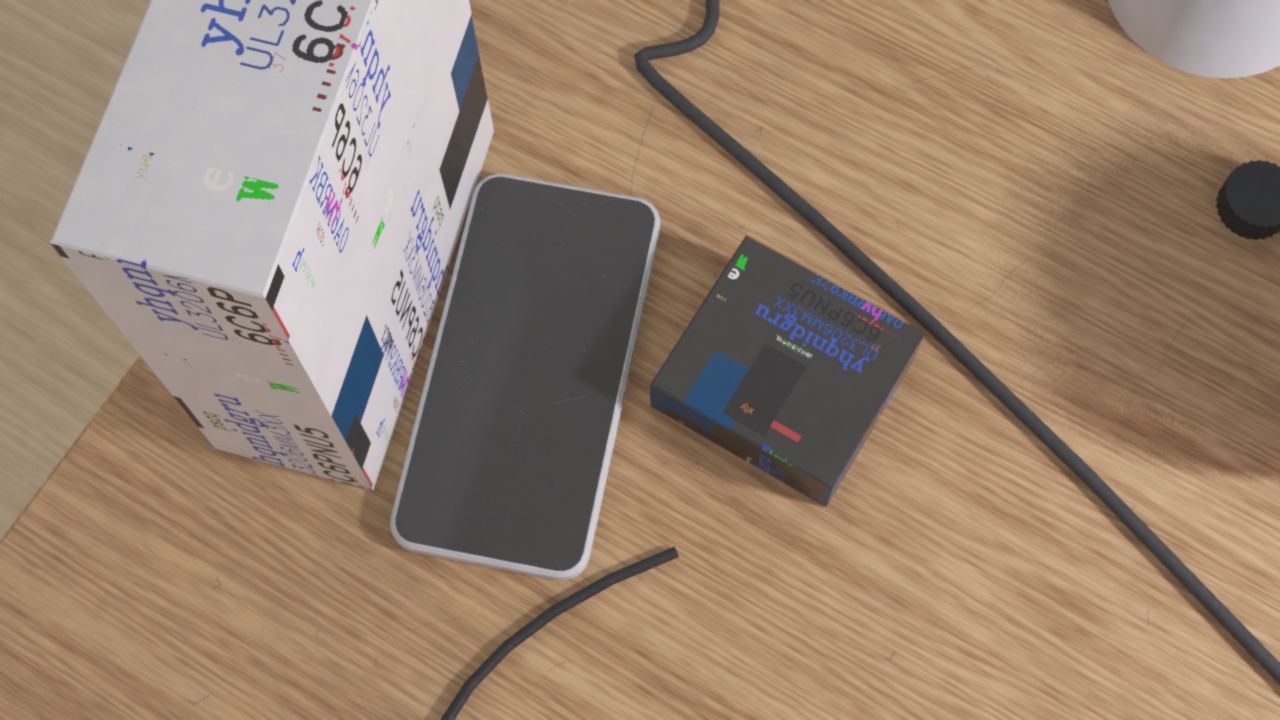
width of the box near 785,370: 7.7 centimetres
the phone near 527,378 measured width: 7.5 centimetres
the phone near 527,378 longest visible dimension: 15.4 centimetres
